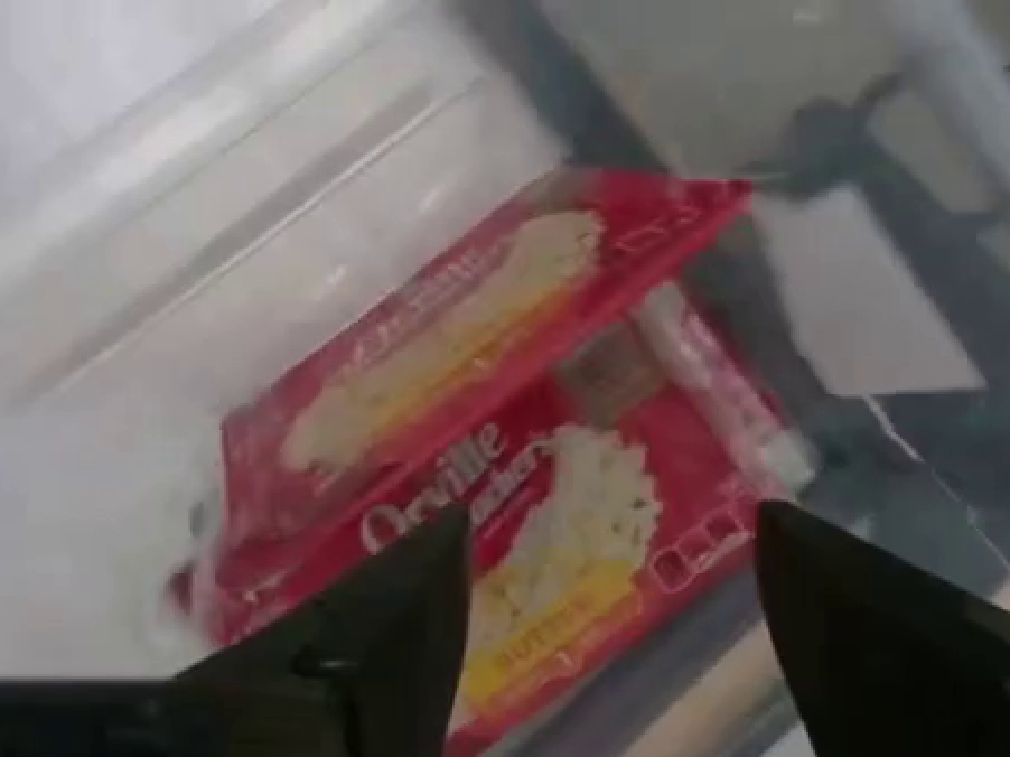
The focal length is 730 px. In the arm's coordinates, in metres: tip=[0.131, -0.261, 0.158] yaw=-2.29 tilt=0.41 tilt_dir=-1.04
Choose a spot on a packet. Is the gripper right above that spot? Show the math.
Packet: at (496, 480)
Spot straight below the gripper: (527, 480)
Error right in the picture ≈ -0.009 m
Error up in the picture ≈ 0.000 m
Picture right, in the arm's axes = (cos(yaw), sin(yaw)) = (cos(-2.29), sin(-2.29)) = (-0.659, -0.752)
Picture up, in the arm's axes = (-sin(yaw), cos(yaw)) = (0.752, -0.659)
Move = error right · picture right + error up · picture up = -0.009 · (-0.659, -0.752) + 0.000 · (0.752, -0.659) = (0.006, 0.007) m
Goal = tip + move = (0.131, -0.261) + (0.006, 0.007) = (0.137, -0.254) m
Length of the move = √(0.006² + 0.007²) = 0.009 m
Lined up (within 0.02 m)? 0.009 < 0.02, so yes
